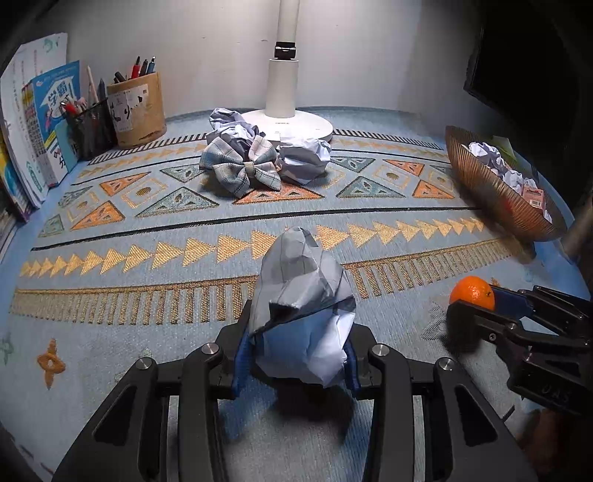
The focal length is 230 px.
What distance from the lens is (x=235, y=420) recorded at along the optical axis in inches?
3.62

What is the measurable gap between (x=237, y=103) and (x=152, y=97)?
0.536 ft

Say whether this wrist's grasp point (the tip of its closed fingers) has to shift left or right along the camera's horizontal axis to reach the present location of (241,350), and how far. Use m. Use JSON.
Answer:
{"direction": "left", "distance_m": 0.020}

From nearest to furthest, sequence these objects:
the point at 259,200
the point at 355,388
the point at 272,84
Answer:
the point at 355,388
the point at 259,200
the point at 272,84

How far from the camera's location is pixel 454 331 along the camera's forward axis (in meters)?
0.13

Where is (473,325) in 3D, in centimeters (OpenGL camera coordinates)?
(10.9, -4.7, -10.1)

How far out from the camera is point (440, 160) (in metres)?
0.34

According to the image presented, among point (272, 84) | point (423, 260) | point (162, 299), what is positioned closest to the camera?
point (162, 299)

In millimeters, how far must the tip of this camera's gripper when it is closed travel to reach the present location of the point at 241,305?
34

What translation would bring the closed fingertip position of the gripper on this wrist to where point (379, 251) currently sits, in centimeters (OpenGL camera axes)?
(7.0, 3.1, -4.8)

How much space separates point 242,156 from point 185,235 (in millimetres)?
99

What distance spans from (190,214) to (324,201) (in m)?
0.13

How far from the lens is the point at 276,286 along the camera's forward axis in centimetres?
8.7

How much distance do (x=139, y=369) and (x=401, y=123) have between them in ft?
1.86

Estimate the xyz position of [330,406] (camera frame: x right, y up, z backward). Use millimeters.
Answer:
(20, -87, -102)

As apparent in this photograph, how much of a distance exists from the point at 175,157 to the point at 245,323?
0.26 metres

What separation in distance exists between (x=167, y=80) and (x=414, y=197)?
0.45 metres

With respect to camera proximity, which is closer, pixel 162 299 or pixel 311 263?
pixel 311 263

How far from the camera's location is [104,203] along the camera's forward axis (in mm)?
193

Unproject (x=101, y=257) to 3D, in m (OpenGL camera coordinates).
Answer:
(-0.169, -0.009, -0.147)

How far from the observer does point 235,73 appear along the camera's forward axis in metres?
0.31

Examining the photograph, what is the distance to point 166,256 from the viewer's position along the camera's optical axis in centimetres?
15.7

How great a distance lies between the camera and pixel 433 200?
0.797ft

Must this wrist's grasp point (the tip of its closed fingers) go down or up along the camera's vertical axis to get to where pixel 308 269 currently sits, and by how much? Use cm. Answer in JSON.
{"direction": "up", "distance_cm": 2.6}

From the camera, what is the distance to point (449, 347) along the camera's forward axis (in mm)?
124

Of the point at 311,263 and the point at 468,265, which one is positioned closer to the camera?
the point at 311,263

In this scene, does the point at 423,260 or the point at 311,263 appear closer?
the point at 311,263
